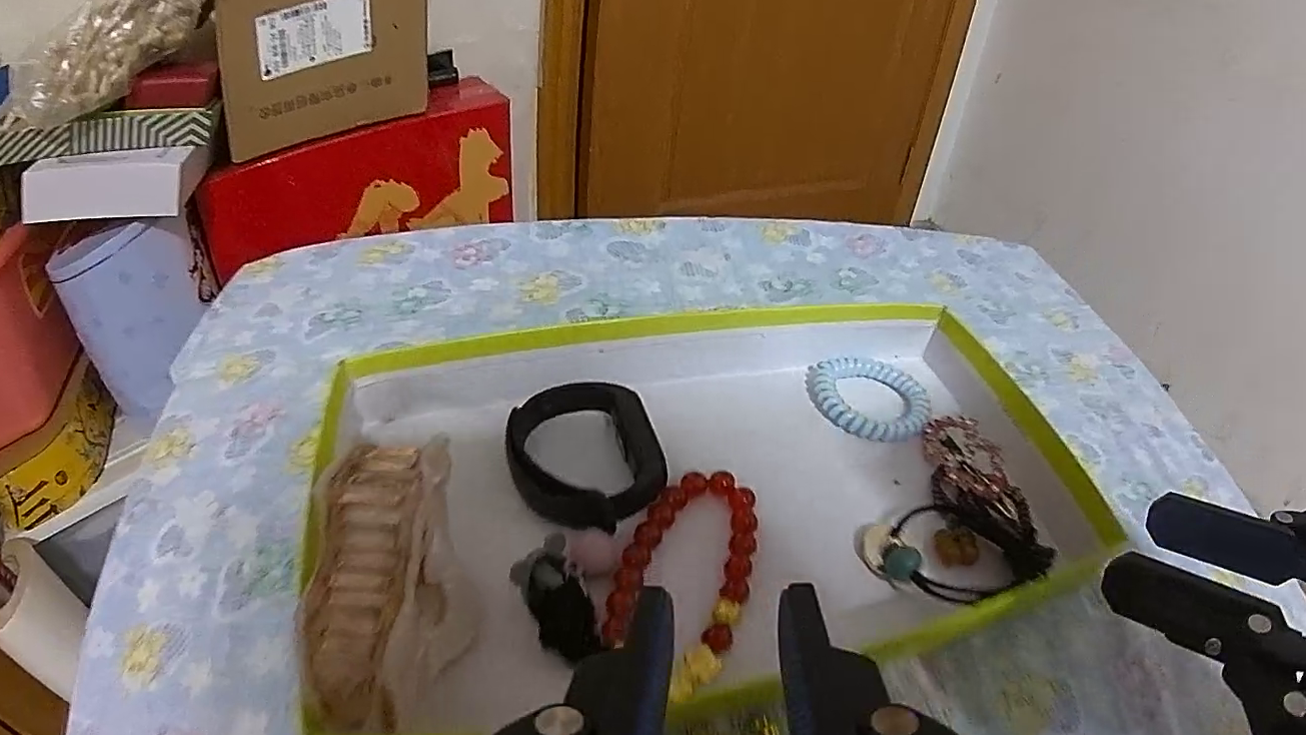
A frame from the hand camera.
camera range to the black wristband	19.7cm
the black wristband width	5.2cm
